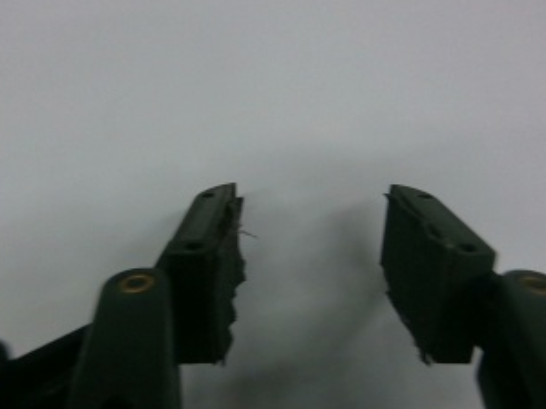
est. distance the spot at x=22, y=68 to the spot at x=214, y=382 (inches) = 5.9
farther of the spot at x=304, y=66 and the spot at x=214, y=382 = spot at x=304, y=66
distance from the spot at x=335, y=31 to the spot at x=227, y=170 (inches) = 3.2
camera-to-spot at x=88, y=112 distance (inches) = 6.3
